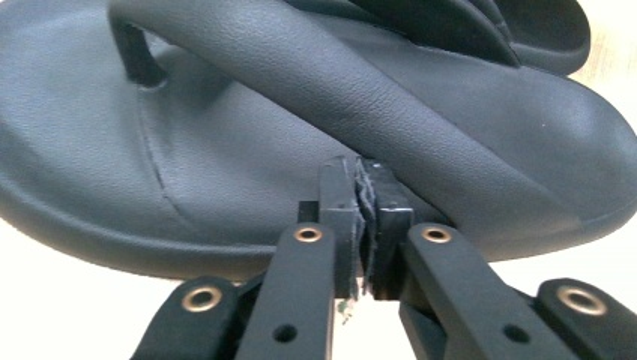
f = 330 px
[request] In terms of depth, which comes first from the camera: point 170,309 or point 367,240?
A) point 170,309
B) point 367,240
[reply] A)
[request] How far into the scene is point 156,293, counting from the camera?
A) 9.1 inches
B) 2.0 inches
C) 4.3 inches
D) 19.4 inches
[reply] C)
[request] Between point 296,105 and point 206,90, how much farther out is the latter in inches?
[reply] 1.1 inches.
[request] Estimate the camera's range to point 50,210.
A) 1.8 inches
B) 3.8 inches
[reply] B)
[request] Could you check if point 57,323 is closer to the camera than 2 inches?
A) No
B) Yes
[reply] A)
